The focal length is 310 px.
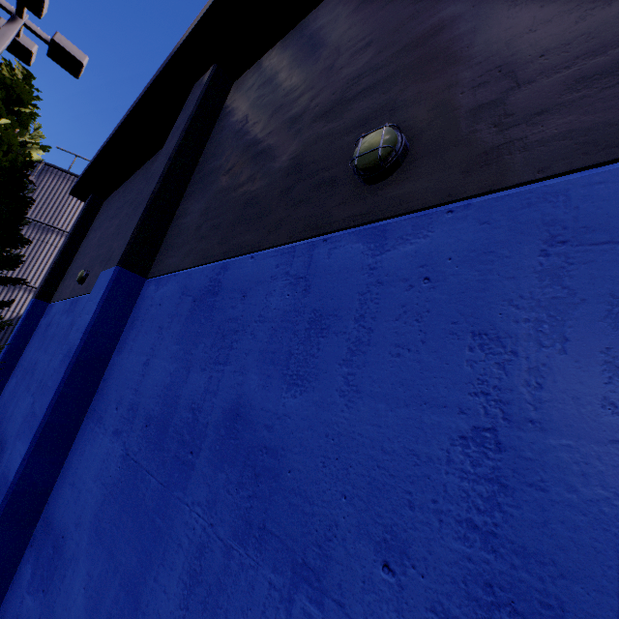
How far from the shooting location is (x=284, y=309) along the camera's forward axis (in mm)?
2686

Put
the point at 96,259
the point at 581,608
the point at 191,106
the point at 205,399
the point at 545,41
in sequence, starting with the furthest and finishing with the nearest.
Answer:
the point at 96,259 → the point at 191,106 → the point at 205,399 → the point at 545,41 → the point at 581,608

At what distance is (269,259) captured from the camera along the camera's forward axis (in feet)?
10.4

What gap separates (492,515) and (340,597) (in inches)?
34.1

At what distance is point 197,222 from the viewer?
4.95 meters

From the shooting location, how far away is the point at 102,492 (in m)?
3.51

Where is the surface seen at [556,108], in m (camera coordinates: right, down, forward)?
(1.44, -1.17, 1.81)

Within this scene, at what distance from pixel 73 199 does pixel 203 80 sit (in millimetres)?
13472

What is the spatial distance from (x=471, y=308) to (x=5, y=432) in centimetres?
1141

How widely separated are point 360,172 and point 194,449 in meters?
2.78

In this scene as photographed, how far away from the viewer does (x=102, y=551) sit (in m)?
3.04

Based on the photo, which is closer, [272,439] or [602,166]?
[602,166]

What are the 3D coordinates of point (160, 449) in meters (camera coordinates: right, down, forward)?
(-1.49, 1.40, 3.09)

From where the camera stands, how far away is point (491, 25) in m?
2.42

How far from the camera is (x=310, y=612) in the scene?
1.59 metres

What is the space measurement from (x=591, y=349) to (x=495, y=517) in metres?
0.80

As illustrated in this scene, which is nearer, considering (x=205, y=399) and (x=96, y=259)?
(x=205, y=399)

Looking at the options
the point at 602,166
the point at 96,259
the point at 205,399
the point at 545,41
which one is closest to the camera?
the point at 602,166

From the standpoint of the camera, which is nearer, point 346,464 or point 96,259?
point 346,464

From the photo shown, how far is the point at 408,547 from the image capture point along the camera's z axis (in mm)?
1431

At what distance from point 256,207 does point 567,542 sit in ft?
12.3

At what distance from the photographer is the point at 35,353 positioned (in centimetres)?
990

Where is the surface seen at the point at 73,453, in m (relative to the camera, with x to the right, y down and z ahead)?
(-3.46, 2.10, 4.53)
